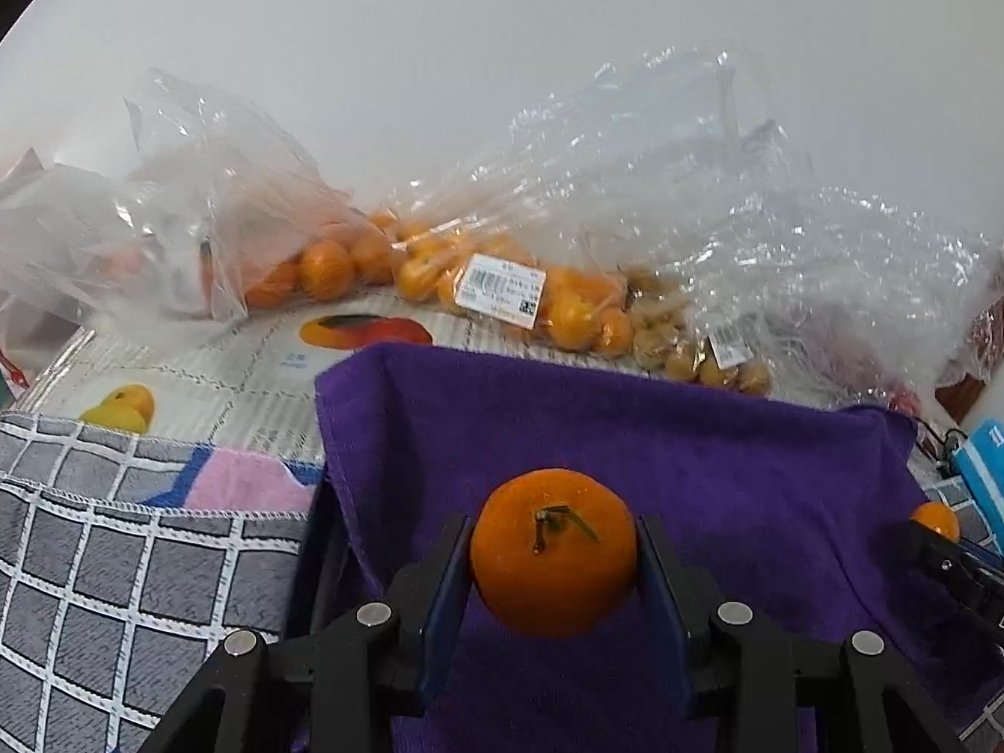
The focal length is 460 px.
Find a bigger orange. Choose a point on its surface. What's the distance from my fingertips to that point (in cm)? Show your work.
Where the fingertips would meet: pixel (552, 531), depth: about 13.1 cm
Bigger orange: pixel (553, 536), depth: about 9.7 cm
Forward = object depth - fingertip depth = 9.7 - 13.1 = -3.4 cm
Right of the fingertips: about 0.0 cm
Down from the fingertips: about -0.8 cm
Total distance = sqrt(forward^2 + right^2 + down^2) = sqrt((-3.4)^2 + 0.0^2 + (-0.8)^2) = 3.5 cm
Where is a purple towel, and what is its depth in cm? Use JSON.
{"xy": [550, 748], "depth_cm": 12.0}
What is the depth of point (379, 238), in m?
0.296
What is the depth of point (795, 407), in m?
0.252
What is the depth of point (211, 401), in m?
0.191
